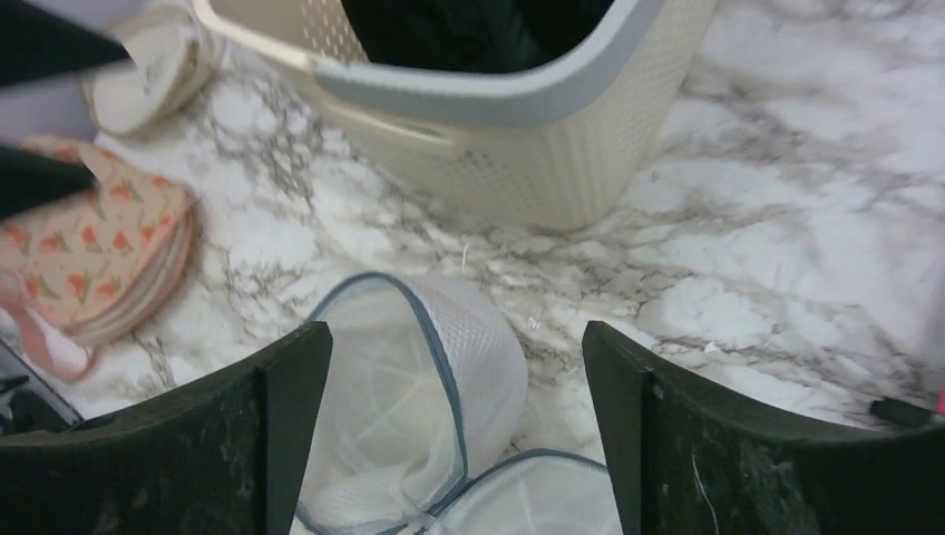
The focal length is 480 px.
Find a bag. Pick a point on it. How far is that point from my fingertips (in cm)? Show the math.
Where the fingertips would meet: pixel (453, 330), depth ~ 14.9 cm
Bag: pixel (93, 250), depth ~ 51.1 cm
Forward = object depth - fingertip depth = 51.1 - 14.9 = 36.2 cm
Right of the fingertips ~ -40.3 cm
Down from the fingertips ~ -4.1 cm
Straight-line distance = sqrt(forward**2 + right**2 + down**2) = sqrt(36.2**2 + (-40.3)**2 + (-4.1)**2) = 54.3 cm
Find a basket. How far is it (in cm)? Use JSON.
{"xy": [519, 144], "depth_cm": 24.2}
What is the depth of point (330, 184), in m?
0.462
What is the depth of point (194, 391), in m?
0.091
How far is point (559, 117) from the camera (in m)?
0.206
